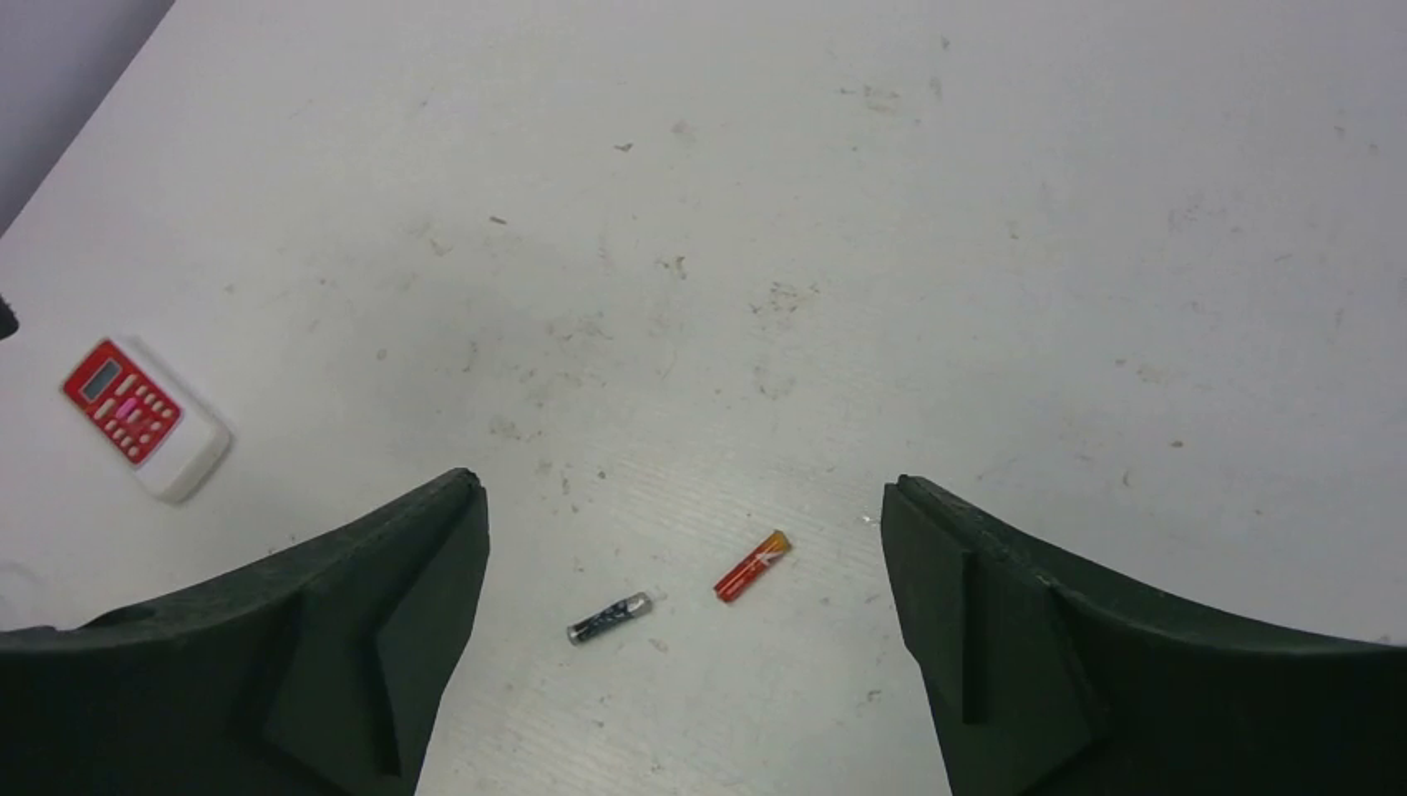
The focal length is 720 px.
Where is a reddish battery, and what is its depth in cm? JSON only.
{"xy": [754, 564], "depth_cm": 34.6}
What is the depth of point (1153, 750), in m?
0.064
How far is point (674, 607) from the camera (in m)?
0.355
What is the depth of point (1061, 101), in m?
0.408
